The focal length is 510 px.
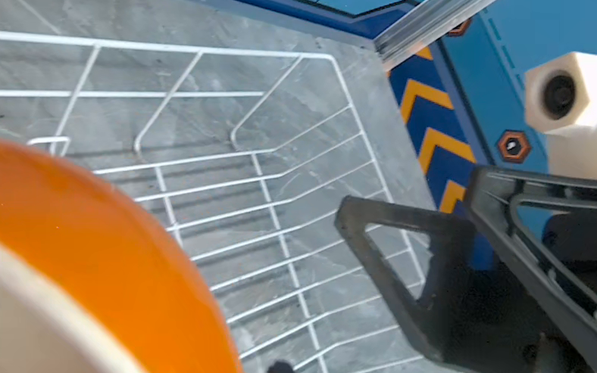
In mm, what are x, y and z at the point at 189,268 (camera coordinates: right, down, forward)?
(-19, 12, 87)

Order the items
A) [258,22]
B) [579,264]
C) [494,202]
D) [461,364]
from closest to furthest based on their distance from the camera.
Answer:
[494,202] < [579,264] < [461,364] < [258,22]

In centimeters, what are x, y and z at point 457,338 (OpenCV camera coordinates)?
(7.1, 6.3, 25.6)

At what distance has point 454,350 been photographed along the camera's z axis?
0.254 meters

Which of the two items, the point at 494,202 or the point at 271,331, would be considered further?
the point at 271,331

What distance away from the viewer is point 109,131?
0.420 meters

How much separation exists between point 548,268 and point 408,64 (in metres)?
0.722

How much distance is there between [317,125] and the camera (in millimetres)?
623

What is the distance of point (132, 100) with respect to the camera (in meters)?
0.445

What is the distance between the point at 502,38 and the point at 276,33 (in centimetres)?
33.9

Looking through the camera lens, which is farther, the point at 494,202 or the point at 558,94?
the point at 558,94

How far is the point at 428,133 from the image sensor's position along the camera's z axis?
2.725 feet

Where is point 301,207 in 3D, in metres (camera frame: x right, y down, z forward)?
(0.000, 0.017, 0.555)

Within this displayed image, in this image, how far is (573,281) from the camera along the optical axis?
0.166 metres

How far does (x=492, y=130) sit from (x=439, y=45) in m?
0.153

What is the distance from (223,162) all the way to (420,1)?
0.457 meters

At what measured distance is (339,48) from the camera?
2.377ft

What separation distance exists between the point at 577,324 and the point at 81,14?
43.1 cm

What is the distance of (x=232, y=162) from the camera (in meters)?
0.507

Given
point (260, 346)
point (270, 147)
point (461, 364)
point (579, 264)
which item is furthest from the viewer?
point (270, 147)

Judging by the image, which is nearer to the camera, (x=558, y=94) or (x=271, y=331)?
(x=558, y=94)

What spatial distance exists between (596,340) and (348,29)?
683 millimetres

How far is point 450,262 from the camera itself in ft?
0.873
